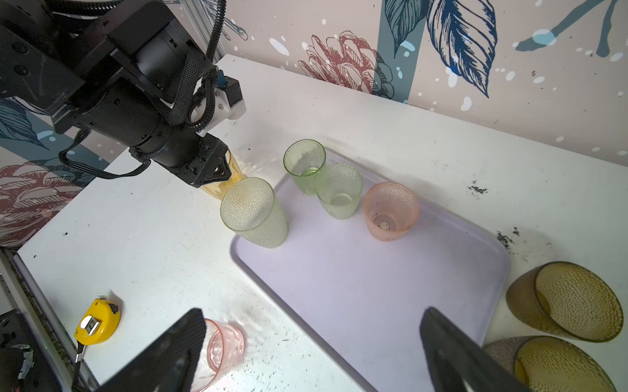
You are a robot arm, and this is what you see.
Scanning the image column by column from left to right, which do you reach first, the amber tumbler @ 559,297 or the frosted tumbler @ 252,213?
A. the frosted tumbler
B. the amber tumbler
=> A.
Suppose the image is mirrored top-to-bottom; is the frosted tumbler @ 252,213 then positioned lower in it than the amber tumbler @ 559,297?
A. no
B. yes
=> B.
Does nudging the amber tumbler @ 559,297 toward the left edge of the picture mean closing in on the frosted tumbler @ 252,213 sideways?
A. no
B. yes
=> B.
